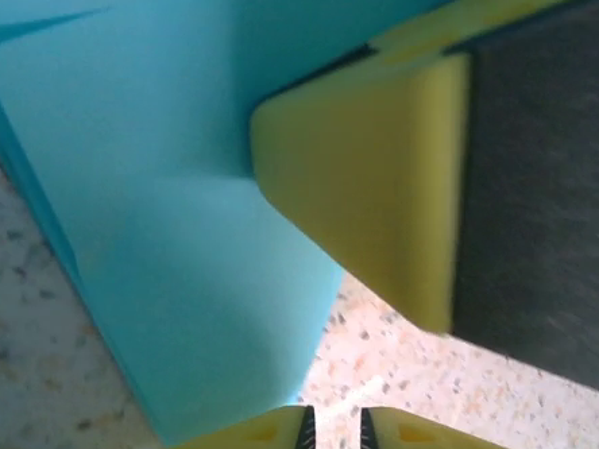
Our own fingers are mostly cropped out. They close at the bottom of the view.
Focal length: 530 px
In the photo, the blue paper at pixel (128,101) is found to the left of the gripper.
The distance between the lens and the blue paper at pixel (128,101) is seven centimetres.
